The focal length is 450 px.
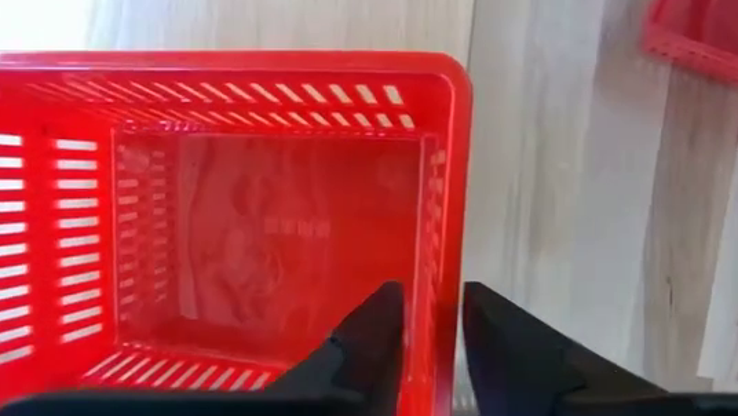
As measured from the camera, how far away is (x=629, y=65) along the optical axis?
271mm

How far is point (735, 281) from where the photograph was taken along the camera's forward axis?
0.855ft

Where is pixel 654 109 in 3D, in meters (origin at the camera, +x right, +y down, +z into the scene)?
(0.179, -0.062, 0.268)

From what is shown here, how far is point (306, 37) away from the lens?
1.051ft

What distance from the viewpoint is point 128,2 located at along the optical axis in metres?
0.352

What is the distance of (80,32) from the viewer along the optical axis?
1.191ft

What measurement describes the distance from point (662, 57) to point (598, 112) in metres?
0.049

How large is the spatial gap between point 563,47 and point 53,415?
310 mm

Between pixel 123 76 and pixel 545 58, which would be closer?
pixel 123 76

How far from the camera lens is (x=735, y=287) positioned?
261mm

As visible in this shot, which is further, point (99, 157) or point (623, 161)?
point (623, 161)

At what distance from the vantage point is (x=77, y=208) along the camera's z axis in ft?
0.625

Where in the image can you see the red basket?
[204,222]

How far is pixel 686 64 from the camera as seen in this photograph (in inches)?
10.23

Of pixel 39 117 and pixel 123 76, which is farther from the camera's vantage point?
pixel 39 117

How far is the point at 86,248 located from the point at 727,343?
360 mm

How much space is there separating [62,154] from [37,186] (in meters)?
0.016

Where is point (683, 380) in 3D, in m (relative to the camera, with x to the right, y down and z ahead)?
(0.205, 0.113, 0.270)
